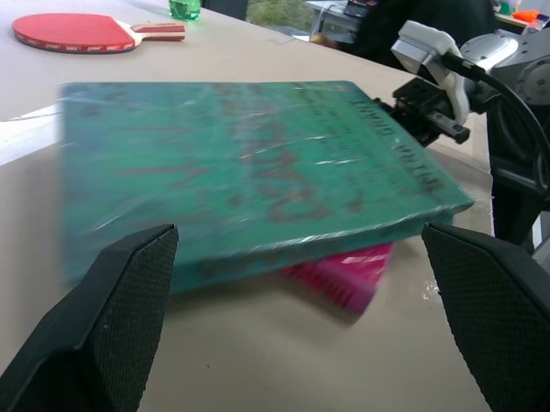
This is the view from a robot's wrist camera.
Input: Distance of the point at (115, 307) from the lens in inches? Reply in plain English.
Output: The picture puts the point at (115, 307) at a depth of 2.5 inches.
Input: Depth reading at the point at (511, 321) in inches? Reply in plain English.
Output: The estimated depth of the point at (511, 321) from the camera is 2.7 inches.
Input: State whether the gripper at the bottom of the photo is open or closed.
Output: Open
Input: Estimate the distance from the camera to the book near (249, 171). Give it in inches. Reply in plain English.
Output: The camera sees the book near (249, 171) at a depth of 8.5 inches.
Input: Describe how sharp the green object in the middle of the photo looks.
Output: It looks blurry, especially towards its left side.
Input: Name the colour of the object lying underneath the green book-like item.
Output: Pink or magenta
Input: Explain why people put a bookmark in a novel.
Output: It lets them find the page where they stopped reading.
